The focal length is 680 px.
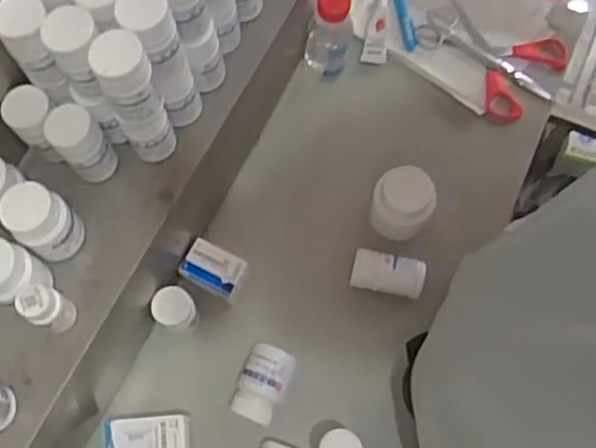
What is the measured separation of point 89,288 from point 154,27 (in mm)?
190

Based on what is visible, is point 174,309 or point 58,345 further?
point 174,309

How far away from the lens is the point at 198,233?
1.944 feet

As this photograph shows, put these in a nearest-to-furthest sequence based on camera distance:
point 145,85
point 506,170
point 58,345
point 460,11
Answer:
point 145,85, point 58,345, point 506,170, point 460,11

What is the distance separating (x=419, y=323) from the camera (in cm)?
58.5

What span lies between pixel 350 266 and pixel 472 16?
29.8 centimetres

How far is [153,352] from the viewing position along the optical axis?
59.2cm

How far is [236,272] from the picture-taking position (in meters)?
0.581

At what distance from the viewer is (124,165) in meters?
0.518

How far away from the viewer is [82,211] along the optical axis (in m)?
0.493

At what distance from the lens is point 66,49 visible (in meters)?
0.410

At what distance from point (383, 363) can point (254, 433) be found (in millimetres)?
126

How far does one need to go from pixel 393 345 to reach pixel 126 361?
0.233 meters

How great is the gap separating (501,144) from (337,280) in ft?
0.673

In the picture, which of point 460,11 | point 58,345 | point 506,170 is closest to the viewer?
point 58,345

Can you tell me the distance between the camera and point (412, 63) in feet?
2.201

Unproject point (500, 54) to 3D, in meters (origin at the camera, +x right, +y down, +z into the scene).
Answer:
(0.197, -0.165, 0.671)

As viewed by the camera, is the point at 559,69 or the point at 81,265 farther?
the point at 559,69

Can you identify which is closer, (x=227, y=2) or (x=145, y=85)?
(x=145, y=85)

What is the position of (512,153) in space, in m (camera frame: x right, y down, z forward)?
(0.199, -0.066, 0.640)

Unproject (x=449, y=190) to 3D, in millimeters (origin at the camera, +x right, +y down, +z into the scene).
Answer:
(139, -31, 628)

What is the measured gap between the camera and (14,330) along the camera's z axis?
1.528 ft

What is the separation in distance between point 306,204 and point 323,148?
6.3 cm
